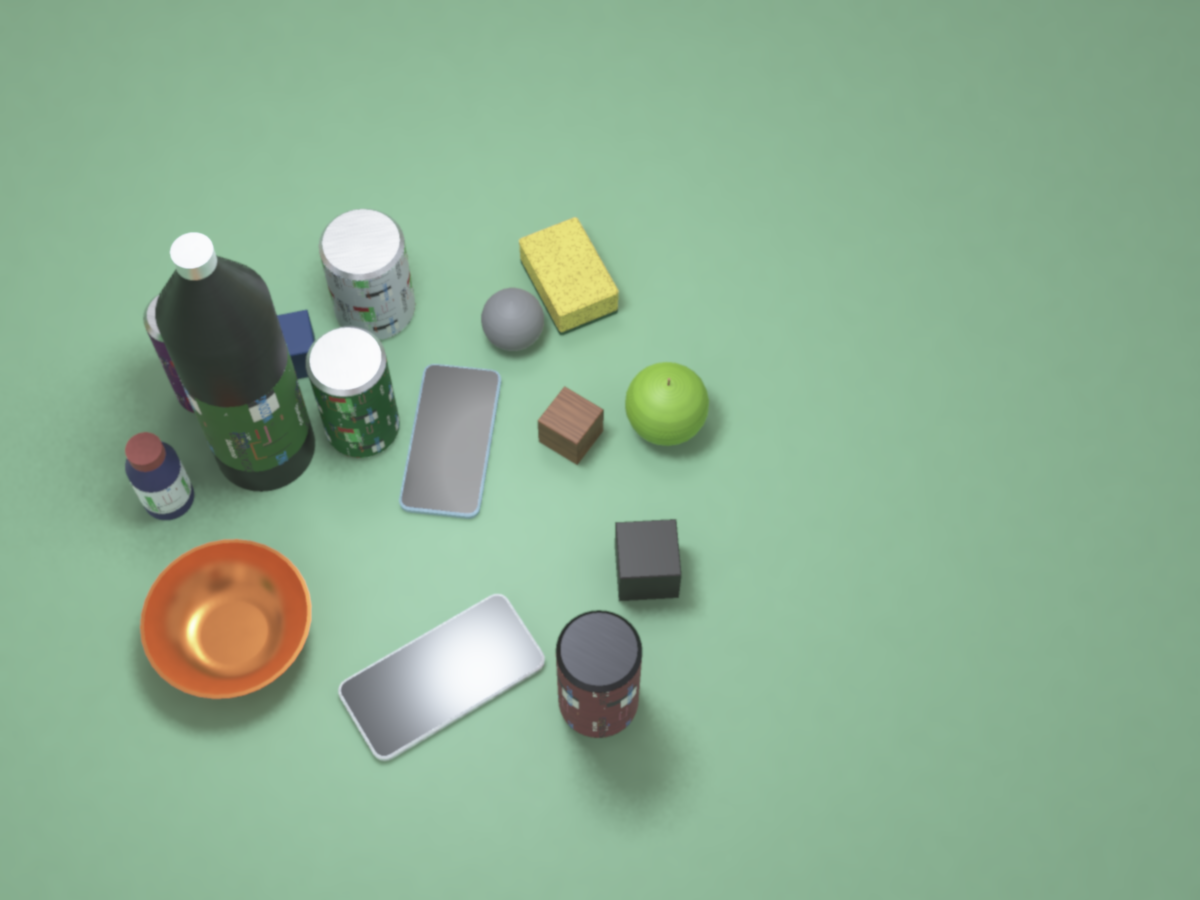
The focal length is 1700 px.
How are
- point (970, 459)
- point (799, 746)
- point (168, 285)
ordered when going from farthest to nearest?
point (970, 459), point (799, 746), point (168, 285)

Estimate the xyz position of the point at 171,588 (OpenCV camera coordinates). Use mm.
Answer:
(-355, 115, 1412)

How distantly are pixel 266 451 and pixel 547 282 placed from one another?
299 mm

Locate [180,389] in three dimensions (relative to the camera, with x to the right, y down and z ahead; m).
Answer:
(-0.363, -0.052, 1.473)

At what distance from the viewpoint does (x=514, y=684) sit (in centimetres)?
139.7

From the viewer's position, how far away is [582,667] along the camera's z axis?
4.203 feet

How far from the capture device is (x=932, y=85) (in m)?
1.69

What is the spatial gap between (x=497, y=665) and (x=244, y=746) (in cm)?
21.4

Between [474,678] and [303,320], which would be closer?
[474,678]

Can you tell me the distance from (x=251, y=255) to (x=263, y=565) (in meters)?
0.33

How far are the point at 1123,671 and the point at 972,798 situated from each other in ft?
0.57

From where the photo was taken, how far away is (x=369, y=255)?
1.46 m

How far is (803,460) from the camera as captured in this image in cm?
149.7

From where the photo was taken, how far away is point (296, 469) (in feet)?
4.83

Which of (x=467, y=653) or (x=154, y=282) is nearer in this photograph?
(x=467, y=653)

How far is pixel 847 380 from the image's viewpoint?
1.53m

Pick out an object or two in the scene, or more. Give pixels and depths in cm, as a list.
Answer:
- can [598,673]: 127.9 cm
- phone [441,676]: 139.7 cm

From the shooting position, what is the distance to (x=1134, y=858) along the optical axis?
4.398 feet
